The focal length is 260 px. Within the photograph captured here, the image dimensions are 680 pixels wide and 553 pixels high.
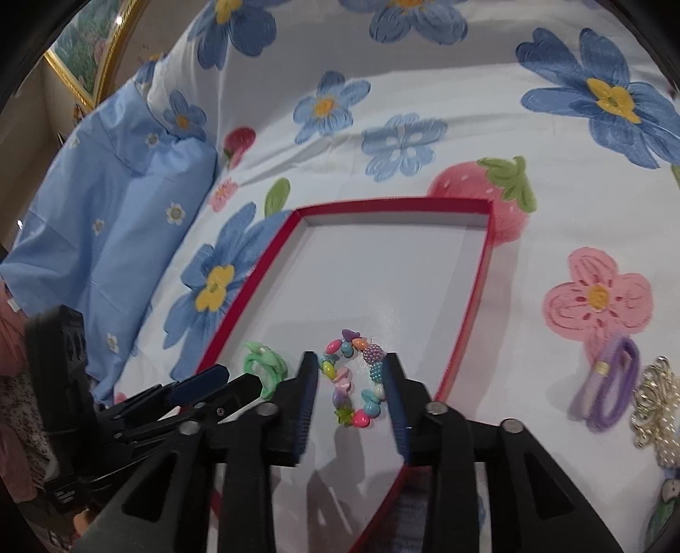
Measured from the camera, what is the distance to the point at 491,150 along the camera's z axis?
0.632 feet

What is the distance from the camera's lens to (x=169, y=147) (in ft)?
1.634

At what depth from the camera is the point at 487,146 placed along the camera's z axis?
0.198 m

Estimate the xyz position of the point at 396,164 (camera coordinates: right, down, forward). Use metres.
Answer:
(0.059, -0.147, 0.273)

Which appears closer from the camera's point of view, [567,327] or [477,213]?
[567,327]

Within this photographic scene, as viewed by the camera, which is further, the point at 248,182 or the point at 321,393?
the point at 248,182

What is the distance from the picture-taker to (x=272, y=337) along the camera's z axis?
9.09 inches

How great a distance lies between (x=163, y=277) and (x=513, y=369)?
591mm

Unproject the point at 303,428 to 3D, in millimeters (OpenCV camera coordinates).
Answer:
(-15, 47, 80)

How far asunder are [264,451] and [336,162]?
0.339 metres

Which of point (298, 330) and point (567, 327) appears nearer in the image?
point (567, 327)

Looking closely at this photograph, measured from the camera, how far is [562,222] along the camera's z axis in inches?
5.31

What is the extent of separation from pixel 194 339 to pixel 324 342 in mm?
215

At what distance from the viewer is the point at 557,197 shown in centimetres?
14.2

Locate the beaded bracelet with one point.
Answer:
(352,378)

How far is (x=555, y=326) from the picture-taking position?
0.375 feet

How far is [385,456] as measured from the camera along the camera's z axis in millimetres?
130

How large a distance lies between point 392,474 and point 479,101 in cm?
36.7
